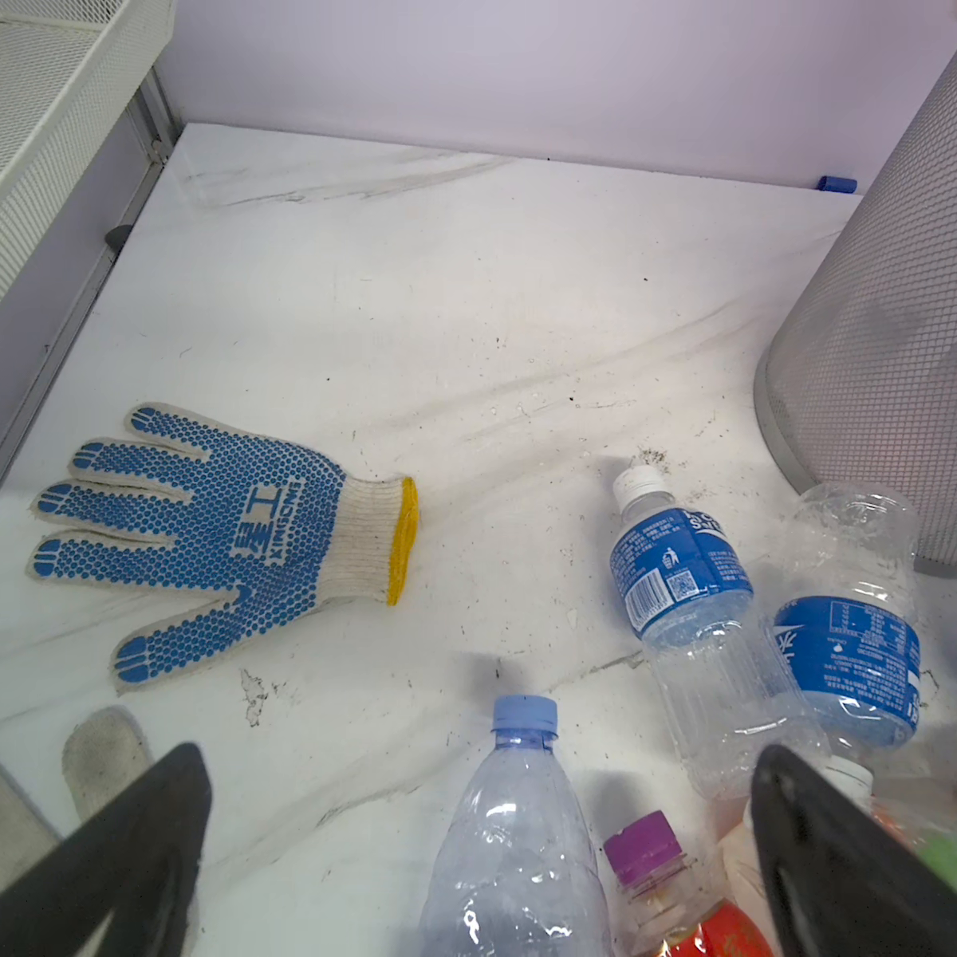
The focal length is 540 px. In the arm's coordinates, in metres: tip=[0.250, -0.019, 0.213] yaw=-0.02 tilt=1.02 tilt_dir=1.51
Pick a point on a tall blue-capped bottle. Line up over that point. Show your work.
Tall blue-capped bottle: pixel (512, 836)
Going straight down, the gripper lands at: (451, 811)
Gap right in the image ≈ 0.024 m
Gap up in the image ≈ -0.010 m
Image right, in the arm's axes = (cos(yaw), sin(yaw)) = (cos(-0.02), sin(-0.02)) = (1.000, -0.020)
Image up, in the arm's axes = (-sin(yaw), cos(yaw)) = (0.020, 1.000)
Move = gap right * image right + gap up * image up = 0.024 * (1.000, -0.020) + (-0.010) * (0.020, 1.000) = (0.024, -0.010) m
New position = tip + move = (0.250, -0.019) + (0.024, -0.010) = (0.274, -0.029) m
Length of the move = sqrt(0.024^2 + (-0.010)^2) = 0.026 m
Lined up before moving (within 0.02 m)? 0.026 >= 0.02, so no
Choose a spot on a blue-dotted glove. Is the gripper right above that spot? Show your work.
Blue-dotted glove: pixel (222, 531)
Going straight down, the gripper lands at: (451, 811)
Gap right in the image ≈ -0.139 m
Gap up in the image ≈ 0.134 m
Image right, in the arm's axes = (cos(yaw), sin(yaw)) = (cos(-0.02), sin(-0.02)) = (1.000, -0.020)
Image up, in the arm's axes = (-sin(yaw), cos(yaw)) = (0.020, 1.000)
Move = gap right * image right + gap up * image up = -0.139 * (1.000, -0.020) + 0.134 * (0.020, 1.000) = (-0.136, 0.137) m
New position = tip + move = (0.250, -0.019) + (-0.136, 0.137) = (0.114, 0.118) m
Length of the move = sqrt((-0.136)^2 + 0.137^2) = 0.193 m
Lined up (within 0.02 m)? 0.193 >= 0.02, so no
